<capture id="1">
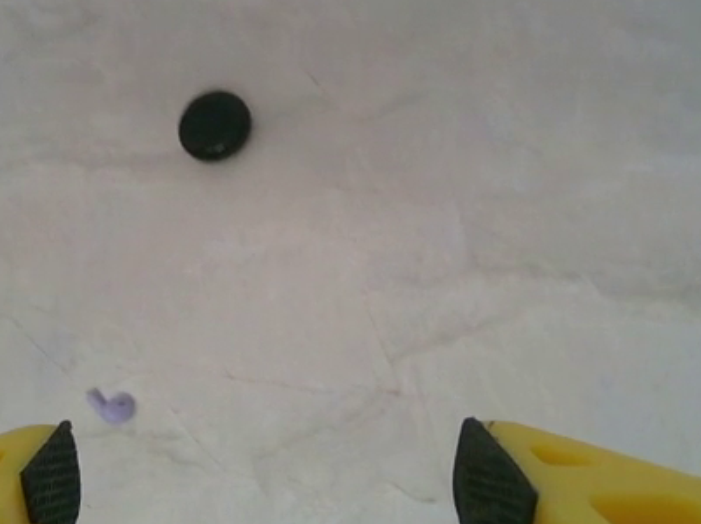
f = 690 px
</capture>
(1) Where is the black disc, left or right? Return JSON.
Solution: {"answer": "left"}
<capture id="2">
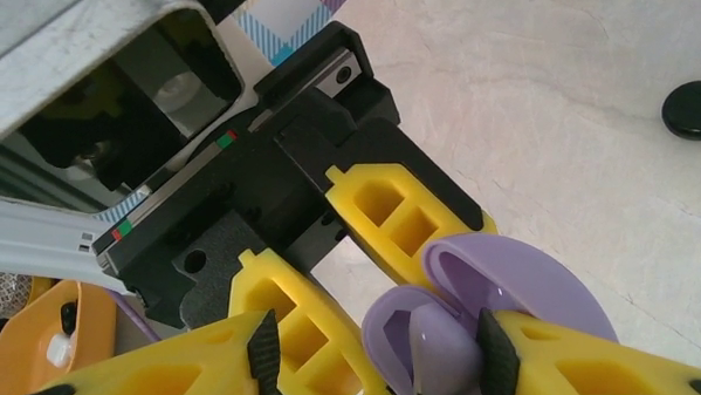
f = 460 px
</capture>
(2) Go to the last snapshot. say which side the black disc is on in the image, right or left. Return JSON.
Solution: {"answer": "right"}
